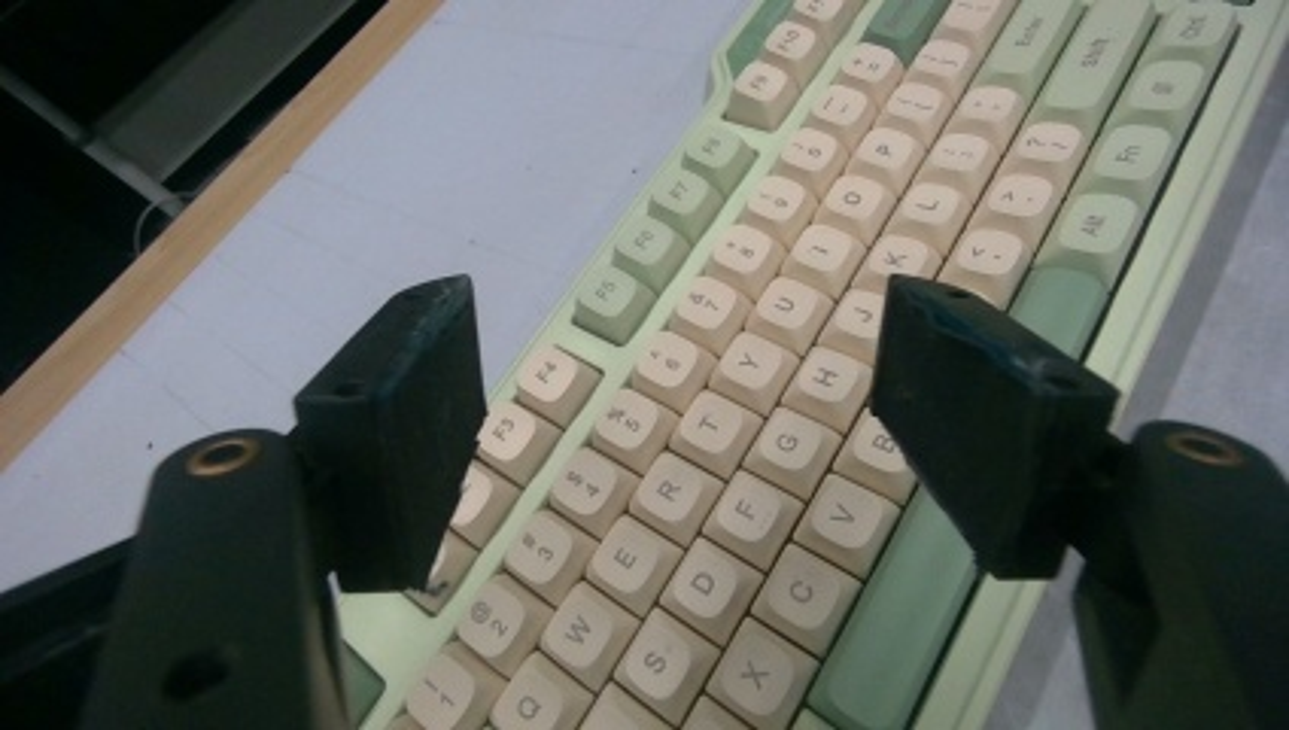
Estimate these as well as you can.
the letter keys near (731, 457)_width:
1.6 centimetres.
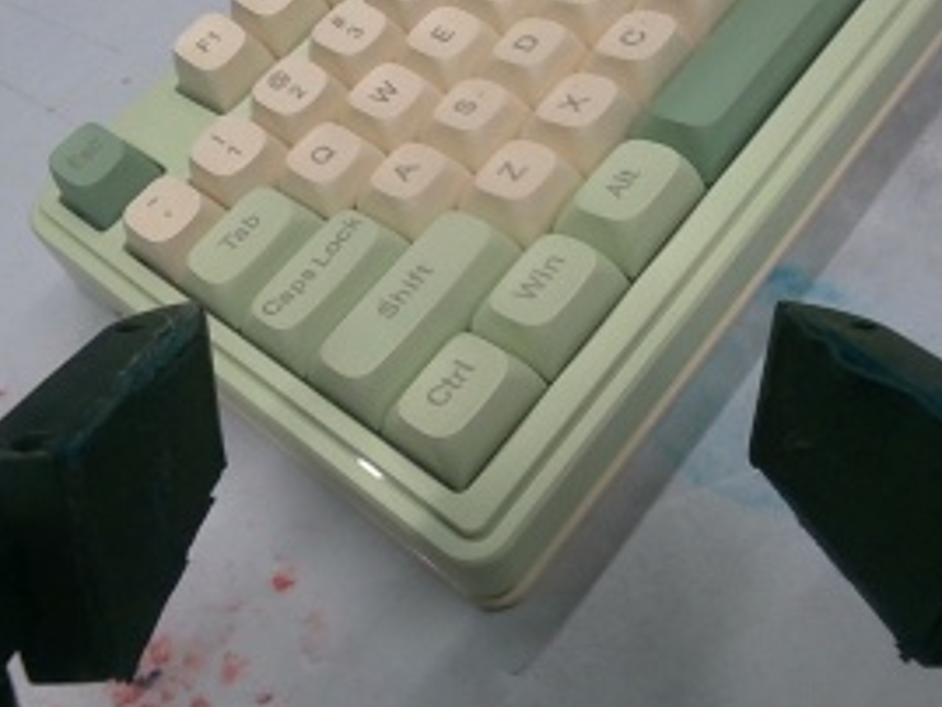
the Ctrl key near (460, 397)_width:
2.2 centimetres.
